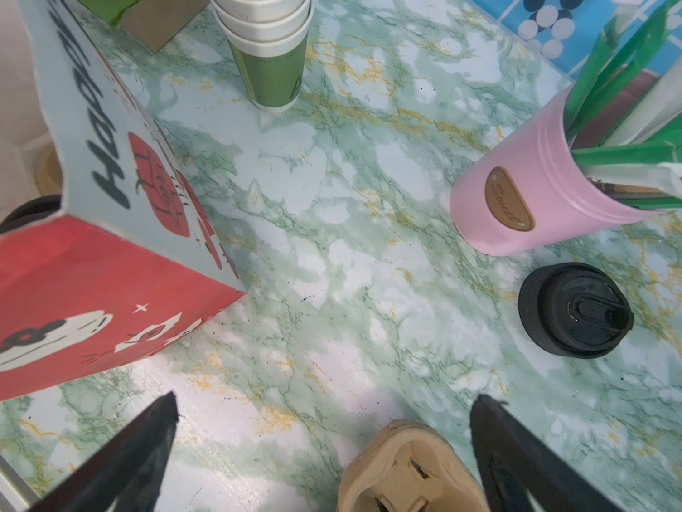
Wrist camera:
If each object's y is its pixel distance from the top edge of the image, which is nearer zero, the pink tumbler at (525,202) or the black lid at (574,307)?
The pink tumbler.
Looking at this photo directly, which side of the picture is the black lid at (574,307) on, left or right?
Right.
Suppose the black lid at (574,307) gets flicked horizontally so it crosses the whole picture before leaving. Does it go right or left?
Left.
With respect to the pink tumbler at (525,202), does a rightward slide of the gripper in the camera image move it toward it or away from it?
Toward it.
